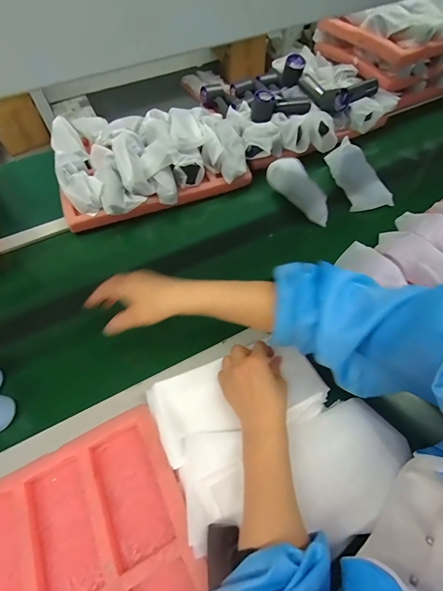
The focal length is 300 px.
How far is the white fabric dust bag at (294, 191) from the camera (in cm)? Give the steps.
Opposite edges: (268, 165), (328, 216)
Real size ~ 17.4 cm
Apparent size = sqrt((328 - 268)**2 + (216 - 165)**2) = 79 px
Depth = focal length * real size / apparent size = 300 * 17.4 / 79 = 66.1 cm
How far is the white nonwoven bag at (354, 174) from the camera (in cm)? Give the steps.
Opposite edges: (344, 137), (392, 206)
Real size ~ 19.5 cm
Apparent size = sqrt((392 - 344)**2 + (206 - 137)**2) = 84 px
Depth = focal length * real size / apparent size = 300 * 19.5 / 84 = 69.6 cm
